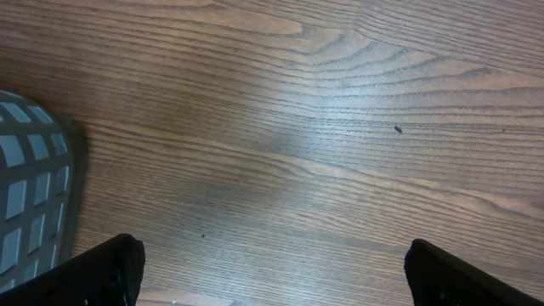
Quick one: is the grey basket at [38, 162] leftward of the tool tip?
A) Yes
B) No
A)
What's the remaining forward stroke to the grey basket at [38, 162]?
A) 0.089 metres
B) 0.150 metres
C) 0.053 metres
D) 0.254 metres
A)
